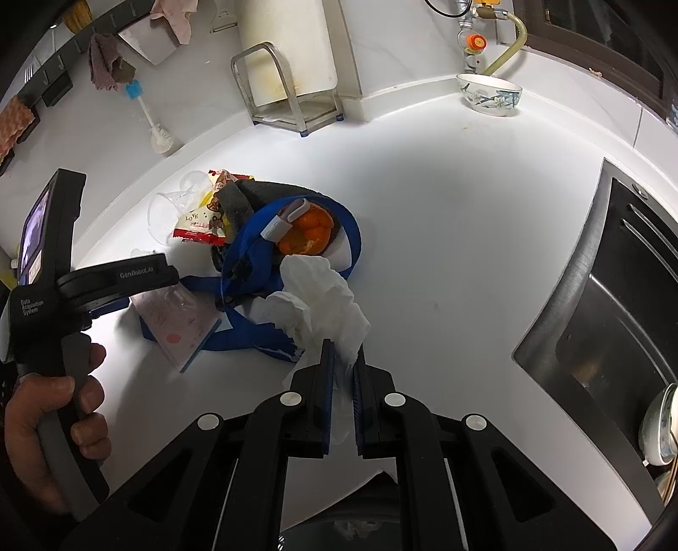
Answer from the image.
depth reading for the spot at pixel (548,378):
11.0 centimetres
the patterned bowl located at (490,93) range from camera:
26.2 centimetres
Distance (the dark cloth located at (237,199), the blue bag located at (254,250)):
4.0 centimetres
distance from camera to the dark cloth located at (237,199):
16.7 centimetres
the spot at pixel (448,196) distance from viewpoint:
20.6 centimetres
